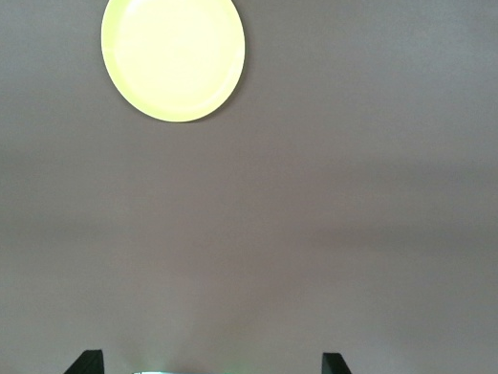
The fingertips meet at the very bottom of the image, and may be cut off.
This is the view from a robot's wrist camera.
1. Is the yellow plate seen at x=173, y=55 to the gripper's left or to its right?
Left.
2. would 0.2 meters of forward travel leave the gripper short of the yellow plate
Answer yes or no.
Yes.
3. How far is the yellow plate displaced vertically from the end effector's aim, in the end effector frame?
Up: 0.249 meters.
